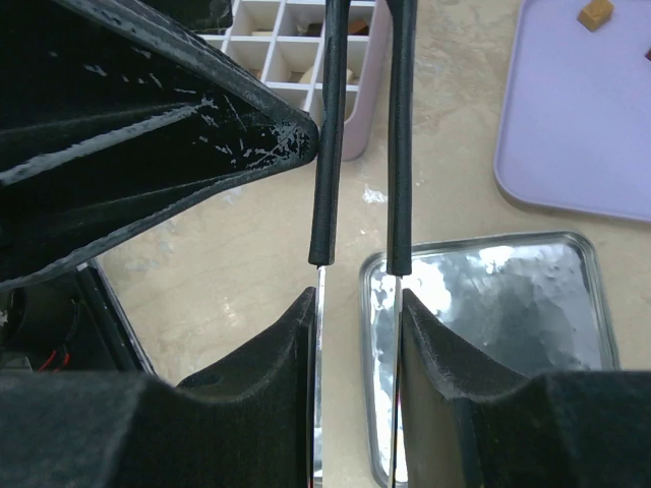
### Do you know how far the fingertips are from the lilac tray at (629,144), in metres?
Around 0.329 m.

### Measure the gap from the fingertips to the metal tin at (509,287). Give it in metres.
Around 0.234 m.

### Tell me the sideways distance I'd have to cover to line up with the white-divided box at (273,41). Give it in metres.
Left by 0.079 m.

